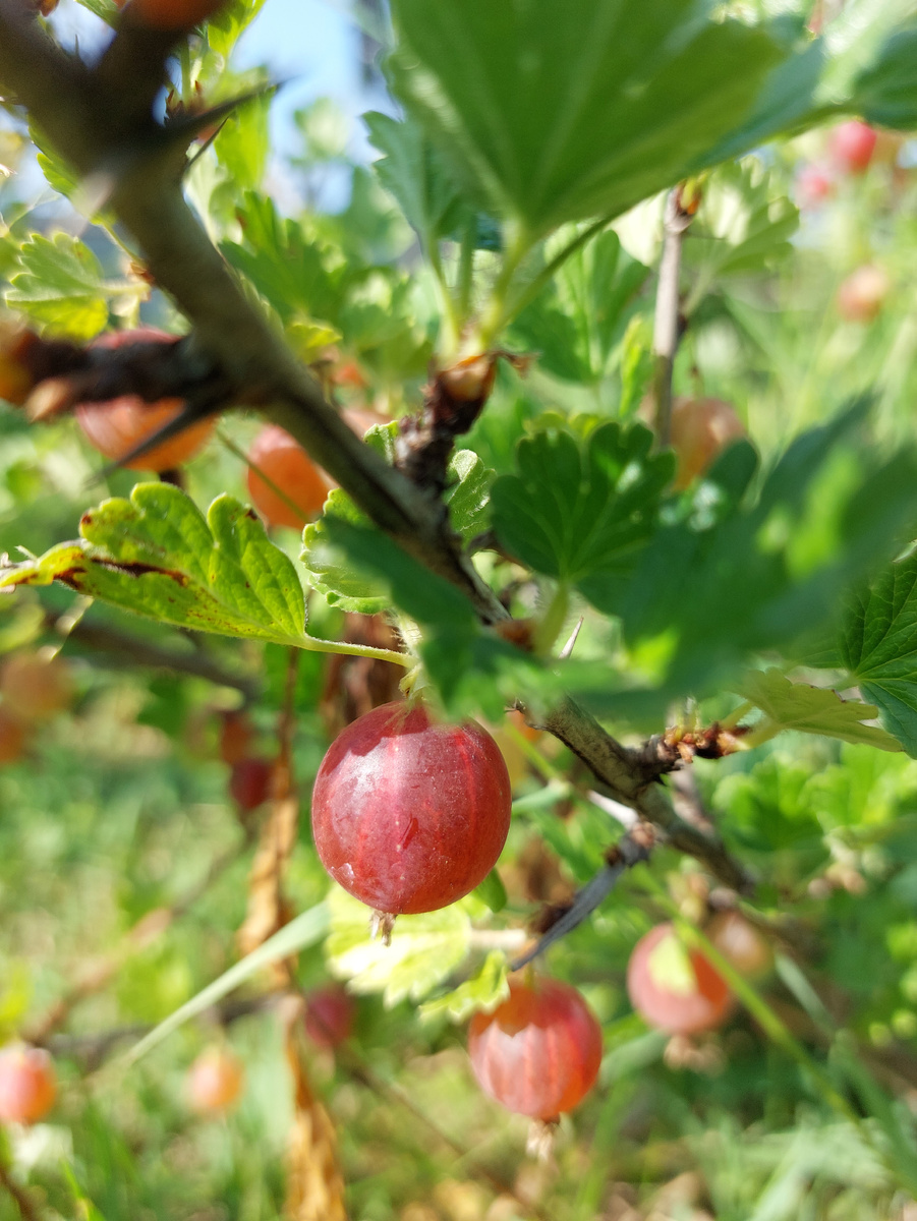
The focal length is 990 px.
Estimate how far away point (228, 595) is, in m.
0.09
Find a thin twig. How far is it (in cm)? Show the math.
Pixel: (668, 309)
Edges: (661, 444), (676, 187)
Apparent span = √((676 − 661)² + (444 − 187)²) = 257 px
Physical span ≈ 3.9 cm
Distance = focal length × physical span / apparent span = 990 × 3.9 / 257 = 15.0 cm
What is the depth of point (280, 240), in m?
0.14
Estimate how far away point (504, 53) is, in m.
0.07
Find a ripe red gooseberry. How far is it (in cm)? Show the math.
Pixel: (410, 810)
Edges: (384, 912), (433, 716)
Apparent span = √((433 − 384)² + (912 − 716)²) = 202 px
Physical span ≈ 1.9 cm
Distance = focal length × physical span / apparent span = 990 × 1.9 / 202 = 9.3 cm
